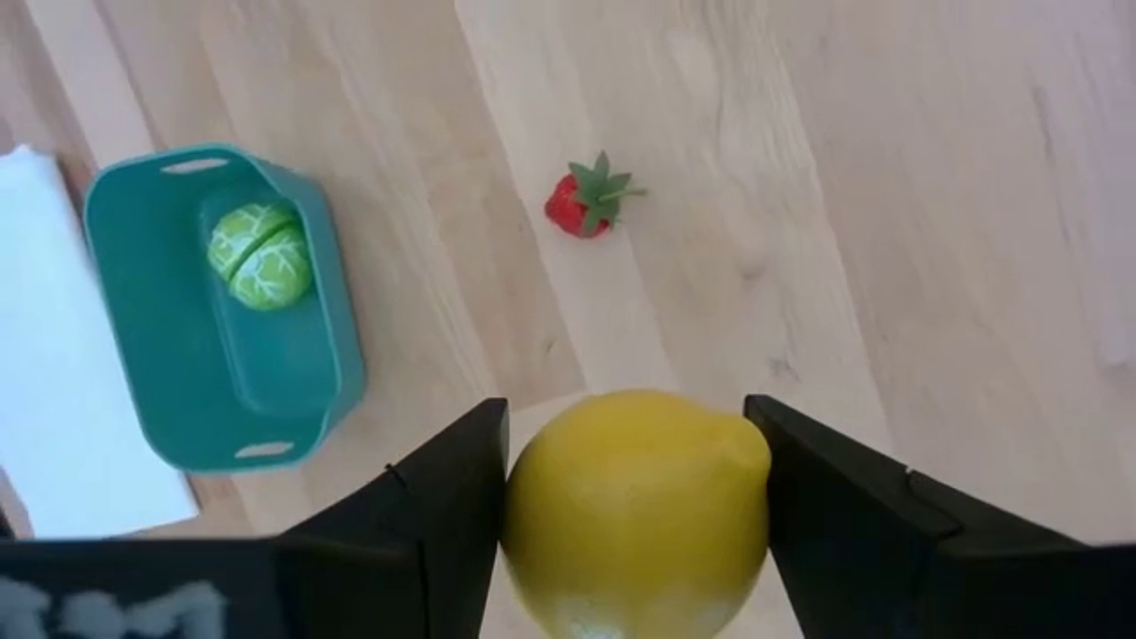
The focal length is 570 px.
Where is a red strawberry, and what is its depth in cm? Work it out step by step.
Location: (581, 206)
Opposite edges: (559, 225), (611, 174)
Span in the image = √((611 - 559)² + (225 - 174)²) = 73 px
Real span ≈ 3.4 cm
Depth = focal length · real span / span in the image = 570 · 3.4 / 73 = 26.5 cm
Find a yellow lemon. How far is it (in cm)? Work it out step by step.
Location: (636, 513)
Opposite edges: (506, 514), (765, 514)
Span in the image = 765 - 506 = 259 px
Real span ≈ 3.9 cm
Depth = focal length · real span / span in the image = 570 · 3.9 / 259 = 8.6 cm
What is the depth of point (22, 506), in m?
0.38
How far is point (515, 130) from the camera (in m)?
0.29
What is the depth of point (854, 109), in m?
0.26
